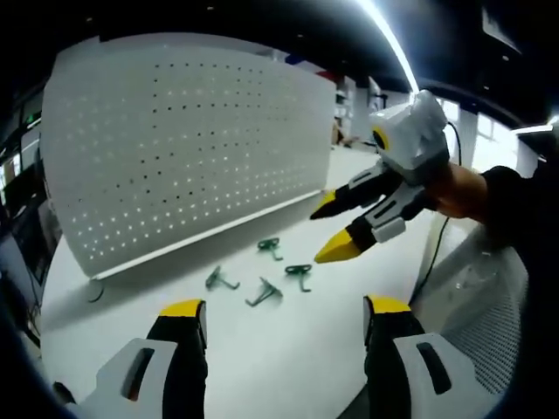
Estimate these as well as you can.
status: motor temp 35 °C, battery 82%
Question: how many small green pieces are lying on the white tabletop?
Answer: There are four small green pieces on the tabletop.

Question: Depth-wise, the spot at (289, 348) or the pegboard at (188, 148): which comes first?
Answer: spot at (289, 348)

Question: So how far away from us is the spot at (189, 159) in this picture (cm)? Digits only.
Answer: 28.2

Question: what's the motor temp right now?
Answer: The motor temp is 35 °C.

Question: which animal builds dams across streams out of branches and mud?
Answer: Beavers build dams out of branches and mud.

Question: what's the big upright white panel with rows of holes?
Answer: a pegboard

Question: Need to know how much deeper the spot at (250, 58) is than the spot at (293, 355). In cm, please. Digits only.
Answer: 9.5

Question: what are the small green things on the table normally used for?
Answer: They look like pegboard hooks, used for hanging things up.

